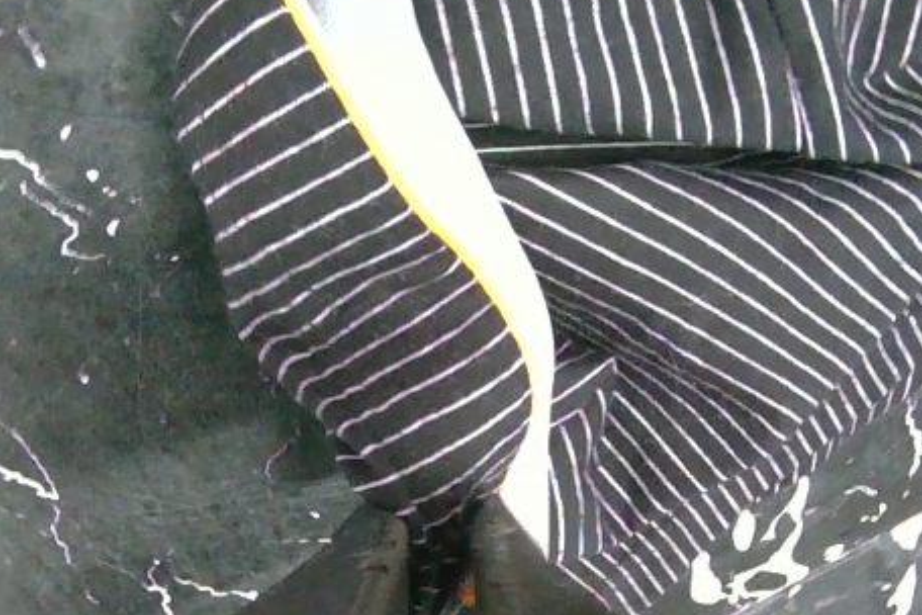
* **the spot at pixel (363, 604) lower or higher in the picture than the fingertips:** Lower
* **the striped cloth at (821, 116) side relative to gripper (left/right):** Right
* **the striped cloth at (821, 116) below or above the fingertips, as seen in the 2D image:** Above
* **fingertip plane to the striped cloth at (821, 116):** 0.058 metres
